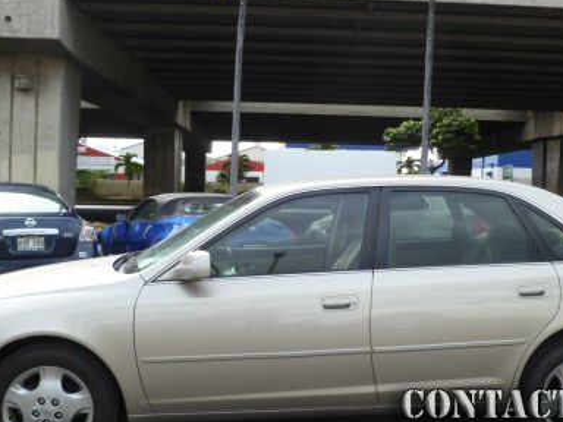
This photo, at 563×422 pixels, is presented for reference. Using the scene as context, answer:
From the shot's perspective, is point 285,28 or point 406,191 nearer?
point 406,191

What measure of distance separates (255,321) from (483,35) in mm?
16974

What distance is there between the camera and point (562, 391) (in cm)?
413

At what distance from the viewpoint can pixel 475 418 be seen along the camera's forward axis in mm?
4739

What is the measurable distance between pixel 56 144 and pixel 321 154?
50.0ft

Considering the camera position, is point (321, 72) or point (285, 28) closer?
point (285, 28)

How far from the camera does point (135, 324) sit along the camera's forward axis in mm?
4057

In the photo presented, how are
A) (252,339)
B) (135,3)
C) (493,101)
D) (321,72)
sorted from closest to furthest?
1. (252,339)
2. (135,3)
3. (321,72)
4. (493,101)

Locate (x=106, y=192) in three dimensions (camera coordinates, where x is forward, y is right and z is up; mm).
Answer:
(62662, -13653, 1439)

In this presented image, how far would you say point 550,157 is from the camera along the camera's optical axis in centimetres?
3642

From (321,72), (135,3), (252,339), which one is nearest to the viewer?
(252,339)

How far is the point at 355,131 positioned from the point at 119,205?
14.4 m

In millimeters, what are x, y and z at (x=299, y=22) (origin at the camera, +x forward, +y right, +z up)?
(18963, 444, 4527)

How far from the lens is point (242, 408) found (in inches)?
163

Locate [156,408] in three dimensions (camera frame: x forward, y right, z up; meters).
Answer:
(4.14, -0.65, -1.02)

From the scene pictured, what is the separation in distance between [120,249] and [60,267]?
708cm

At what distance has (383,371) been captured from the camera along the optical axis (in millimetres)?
4114

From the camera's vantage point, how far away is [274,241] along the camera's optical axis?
430 centimetres

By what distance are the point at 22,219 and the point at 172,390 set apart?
18.1 ft

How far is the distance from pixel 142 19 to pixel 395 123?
2552 centimetres

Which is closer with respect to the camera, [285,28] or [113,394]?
[113,394]

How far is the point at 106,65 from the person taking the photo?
20.7 m

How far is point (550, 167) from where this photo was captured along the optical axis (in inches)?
1422
